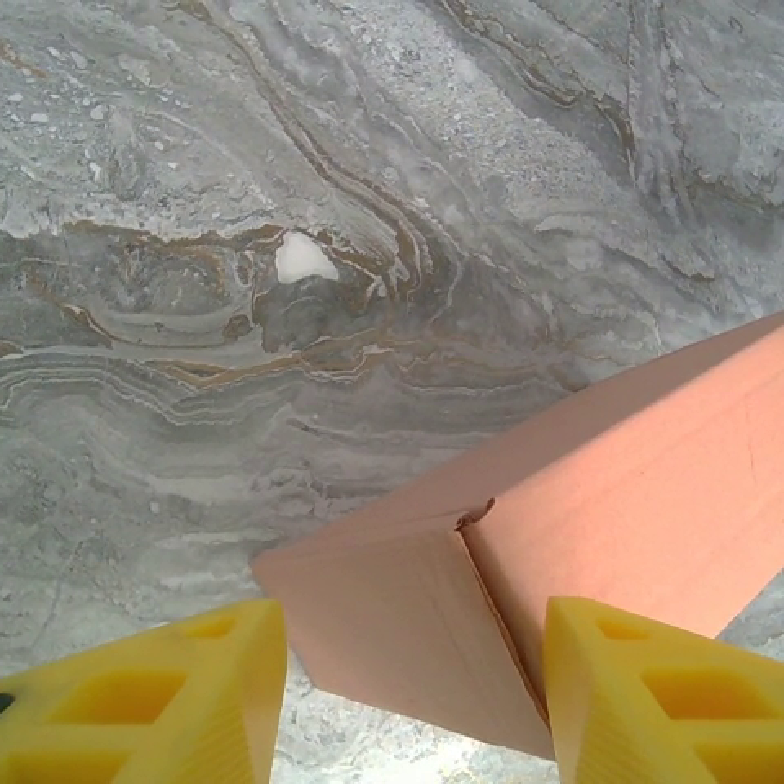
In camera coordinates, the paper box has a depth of 11.5 cm.
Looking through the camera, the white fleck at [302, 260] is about 20.8 cm away.
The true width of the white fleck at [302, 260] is 1.7 cm.
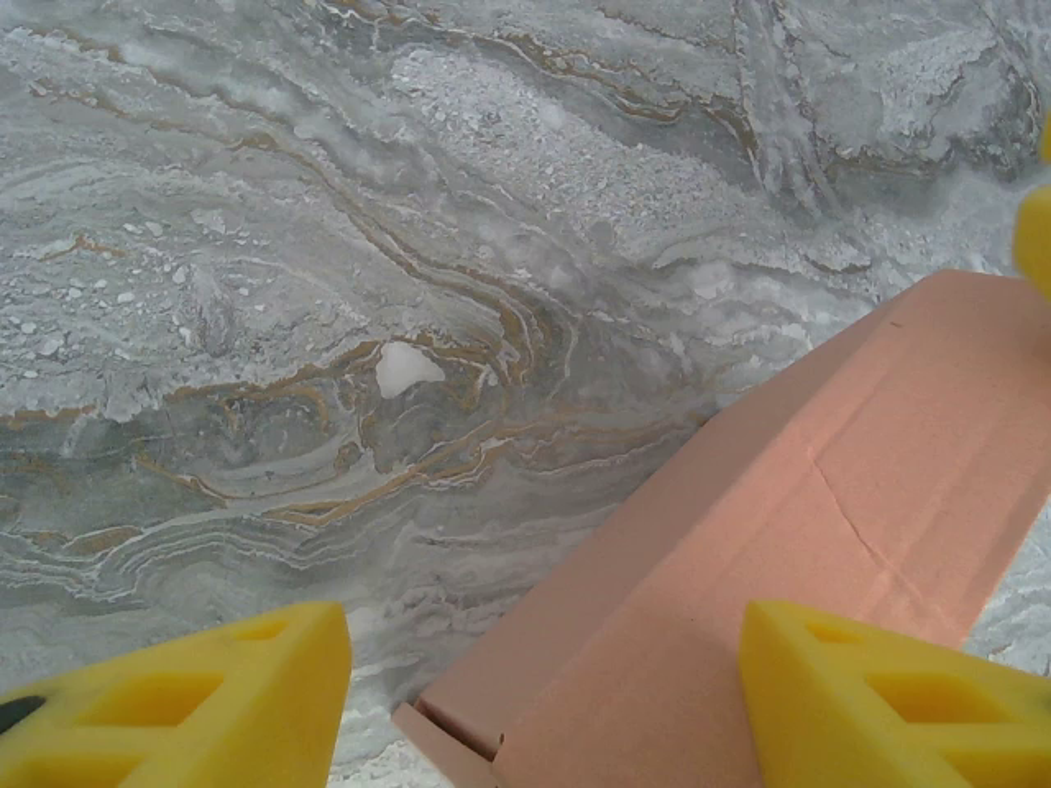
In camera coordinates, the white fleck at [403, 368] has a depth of 20.8 cm.
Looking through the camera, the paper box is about 12.5 cm away.
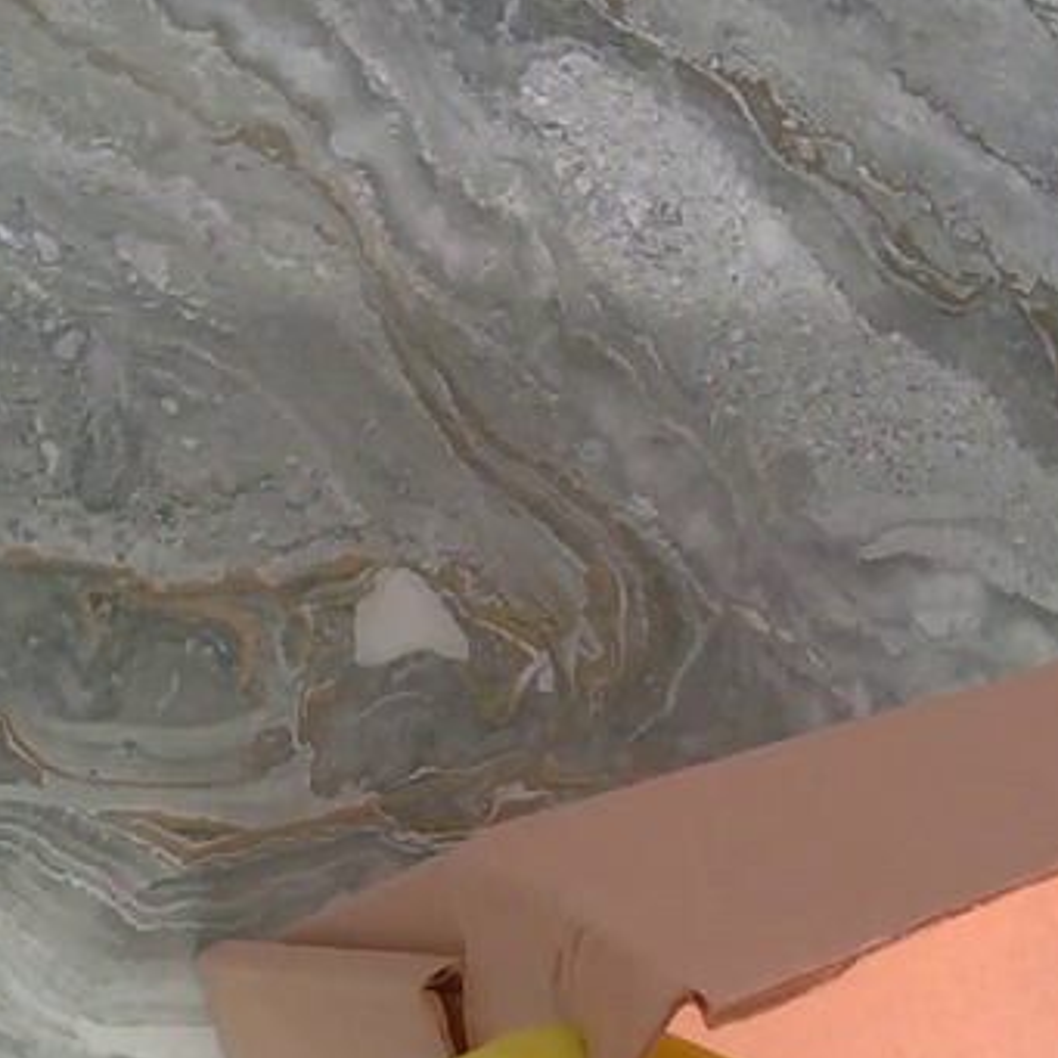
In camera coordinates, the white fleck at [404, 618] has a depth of 21.9 cm.
